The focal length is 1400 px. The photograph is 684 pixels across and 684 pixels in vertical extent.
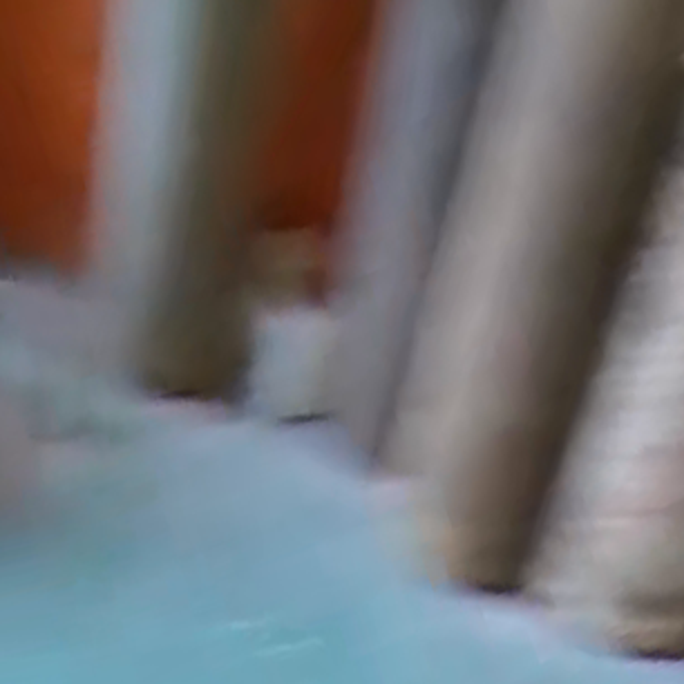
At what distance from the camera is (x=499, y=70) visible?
1.885 meters

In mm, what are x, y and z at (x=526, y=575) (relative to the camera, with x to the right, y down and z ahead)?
(260, 328, 2003)

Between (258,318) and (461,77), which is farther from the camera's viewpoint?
(258,318)

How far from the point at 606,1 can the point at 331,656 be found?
3.107ft

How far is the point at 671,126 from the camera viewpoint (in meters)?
1.663

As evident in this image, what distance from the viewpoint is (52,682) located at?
187.7 cm

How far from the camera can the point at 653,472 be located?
1868mm

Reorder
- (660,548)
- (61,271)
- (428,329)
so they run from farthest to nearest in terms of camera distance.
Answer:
1. (61,271)
2. (428,329)
3. (660,548)

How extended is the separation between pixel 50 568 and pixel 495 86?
3.024 ft

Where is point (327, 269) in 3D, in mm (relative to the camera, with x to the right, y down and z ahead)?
(-24, -120, 2310)

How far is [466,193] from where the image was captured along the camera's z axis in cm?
203.1

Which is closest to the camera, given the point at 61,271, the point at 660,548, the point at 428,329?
the point at 660,548

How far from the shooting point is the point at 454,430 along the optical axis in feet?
6.831

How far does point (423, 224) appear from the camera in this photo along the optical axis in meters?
2.141

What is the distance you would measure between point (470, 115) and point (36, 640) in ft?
3.052

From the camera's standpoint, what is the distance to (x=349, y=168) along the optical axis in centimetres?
223.3

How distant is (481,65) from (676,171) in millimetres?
357

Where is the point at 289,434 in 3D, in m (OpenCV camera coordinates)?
(-0.081, 0.142, 2.163)

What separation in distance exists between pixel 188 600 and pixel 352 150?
0.730 meters

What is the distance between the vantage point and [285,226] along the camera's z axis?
234.1 centimetres

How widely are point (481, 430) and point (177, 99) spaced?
0.733m

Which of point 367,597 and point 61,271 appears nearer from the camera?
point 367,597

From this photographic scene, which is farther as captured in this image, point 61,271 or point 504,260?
point 61,271
